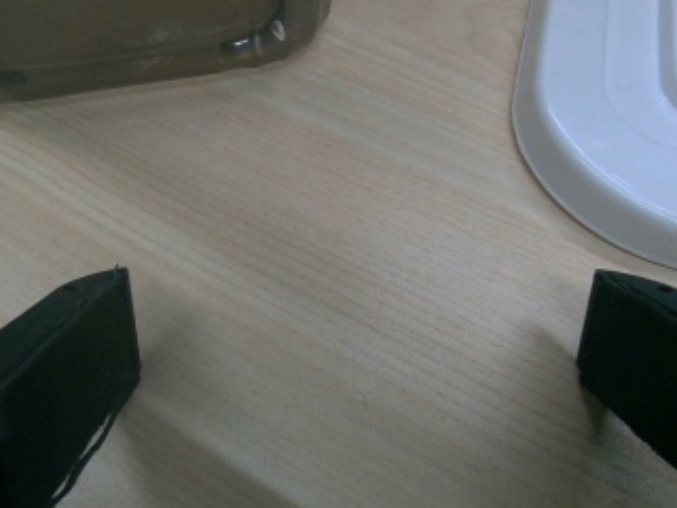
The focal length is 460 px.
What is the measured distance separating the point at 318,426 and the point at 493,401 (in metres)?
0.04

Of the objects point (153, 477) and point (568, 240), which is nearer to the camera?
point (153, 477)

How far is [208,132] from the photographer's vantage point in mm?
124

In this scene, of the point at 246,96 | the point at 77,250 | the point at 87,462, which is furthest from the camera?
the point at 246,96

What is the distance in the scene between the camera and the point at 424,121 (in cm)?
12.9

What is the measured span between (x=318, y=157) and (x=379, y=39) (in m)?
0.05

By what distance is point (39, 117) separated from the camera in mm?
125

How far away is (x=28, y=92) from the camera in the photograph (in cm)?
12.1

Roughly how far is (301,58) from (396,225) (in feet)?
0.21

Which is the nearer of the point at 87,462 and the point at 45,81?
the point at 87,462

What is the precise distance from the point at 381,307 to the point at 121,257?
62mm

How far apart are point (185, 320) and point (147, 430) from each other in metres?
0.02

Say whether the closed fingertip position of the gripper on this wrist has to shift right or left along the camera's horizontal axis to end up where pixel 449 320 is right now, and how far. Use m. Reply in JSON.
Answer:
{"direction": "right", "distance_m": 0.021}

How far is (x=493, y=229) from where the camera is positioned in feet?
0.37

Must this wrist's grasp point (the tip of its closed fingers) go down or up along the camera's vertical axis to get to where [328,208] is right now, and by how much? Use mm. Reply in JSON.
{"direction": "up", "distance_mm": 18}

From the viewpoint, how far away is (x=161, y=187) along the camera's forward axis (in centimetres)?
11.6

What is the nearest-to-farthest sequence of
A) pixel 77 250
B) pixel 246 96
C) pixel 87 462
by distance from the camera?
pixel 87 462
pixel 77 250
pixel 246 96

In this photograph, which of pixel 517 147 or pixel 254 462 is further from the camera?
pixel 517 147

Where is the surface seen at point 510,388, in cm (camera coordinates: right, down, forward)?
(3.5, 2.8, 9.6)

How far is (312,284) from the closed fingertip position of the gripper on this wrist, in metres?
0.01

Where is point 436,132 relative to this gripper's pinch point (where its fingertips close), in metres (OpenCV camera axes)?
(0.023, -0.040, 0.014)

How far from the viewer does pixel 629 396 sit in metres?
0.08

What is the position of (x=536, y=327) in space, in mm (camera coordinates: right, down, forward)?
(43, 16, 103)

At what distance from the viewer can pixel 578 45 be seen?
0.415 feet

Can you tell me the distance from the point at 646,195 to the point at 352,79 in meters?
0.08

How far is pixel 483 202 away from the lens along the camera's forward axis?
0.384ft

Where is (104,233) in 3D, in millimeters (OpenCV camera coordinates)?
(-57, -5, 109)
